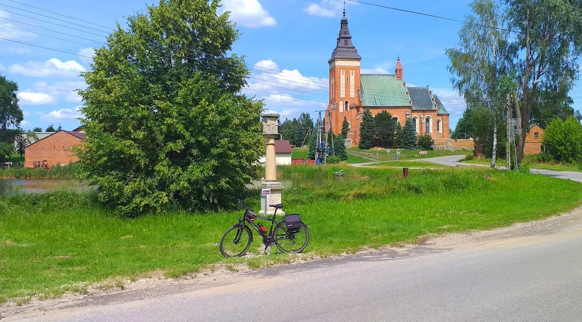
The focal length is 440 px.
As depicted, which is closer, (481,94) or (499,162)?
(481,94)

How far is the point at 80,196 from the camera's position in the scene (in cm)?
1730

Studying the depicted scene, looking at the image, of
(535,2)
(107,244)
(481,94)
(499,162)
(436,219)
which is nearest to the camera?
(107,244)

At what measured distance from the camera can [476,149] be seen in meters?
65.9

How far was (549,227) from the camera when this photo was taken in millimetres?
12134

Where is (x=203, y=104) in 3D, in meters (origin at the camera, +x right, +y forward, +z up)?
(-2.92, 14.88, 1.88)

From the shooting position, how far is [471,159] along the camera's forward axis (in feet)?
213

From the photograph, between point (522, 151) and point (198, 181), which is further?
point (522, 151)

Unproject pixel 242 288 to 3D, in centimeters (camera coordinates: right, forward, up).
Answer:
(-68, 625, -180)

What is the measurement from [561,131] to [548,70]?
19478mm

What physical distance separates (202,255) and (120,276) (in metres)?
1.81

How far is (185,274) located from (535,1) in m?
33.3

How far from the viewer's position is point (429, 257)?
8.33 metres

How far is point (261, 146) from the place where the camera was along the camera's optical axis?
64.7ft

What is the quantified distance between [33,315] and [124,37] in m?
20.8

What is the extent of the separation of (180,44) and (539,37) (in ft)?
83.2

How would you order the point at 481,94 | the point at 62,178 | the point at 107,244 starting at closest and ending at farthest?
the point at 107,244 < the point at 481,94 < the point at 62,178

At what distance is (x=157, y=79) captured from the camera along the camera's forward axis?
16088 millimetres

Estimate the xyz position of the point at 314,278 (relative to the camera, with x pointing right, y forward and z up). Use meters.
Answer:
(0.36, 6.75, -1.79)

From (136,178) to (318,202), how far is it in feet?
23.6

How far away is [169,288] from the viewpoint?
252 inches

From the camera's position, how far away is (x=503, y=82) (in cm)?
3293

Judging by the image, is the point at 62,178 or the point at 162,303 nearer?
the point at 162,303
